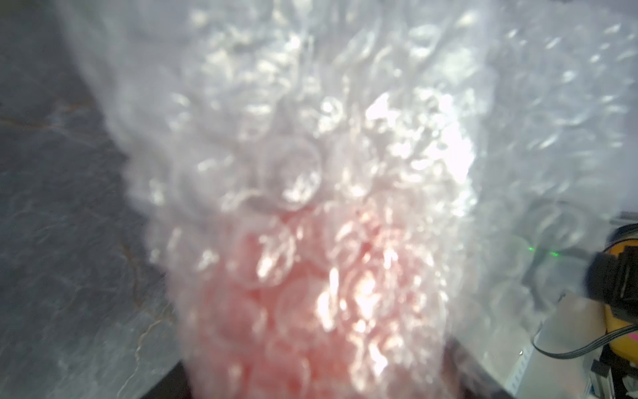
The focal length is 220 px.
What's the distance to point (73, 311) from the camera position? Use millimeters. about 96 mm
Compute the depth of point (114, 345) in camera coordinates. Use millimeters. about 103 mm
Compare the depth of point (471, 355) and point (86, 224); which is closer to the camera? point (471, 355)
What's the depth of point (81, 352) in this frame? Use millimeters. about 98 mm
